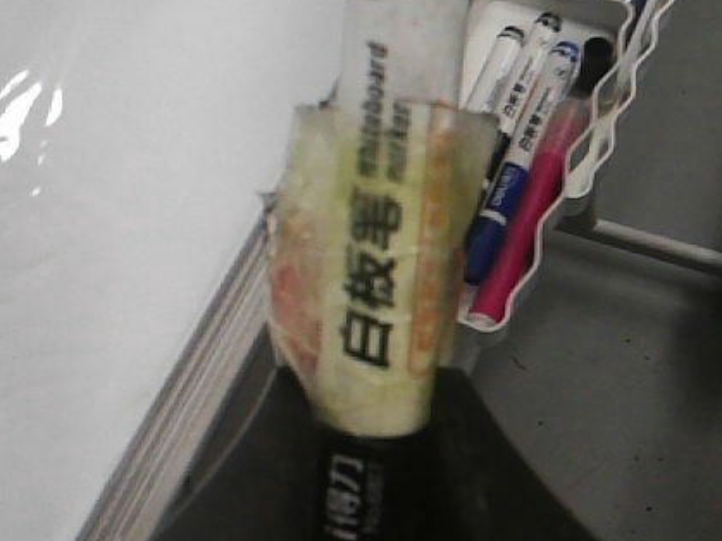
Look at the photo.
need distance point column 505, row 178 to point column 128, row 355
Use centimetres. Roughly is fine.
24
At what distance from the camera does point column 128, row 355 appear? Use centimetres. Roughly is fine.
23
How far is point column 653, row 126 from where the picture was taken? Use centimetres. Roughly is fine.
122
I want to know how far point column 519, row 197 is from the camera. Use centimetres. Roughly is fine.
42
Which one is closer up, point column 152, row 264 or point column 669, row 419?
point column 152, row 264
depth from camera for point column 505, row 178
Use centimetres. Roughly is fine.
42
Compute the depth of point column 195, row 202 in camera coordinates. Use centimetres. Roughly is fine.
24
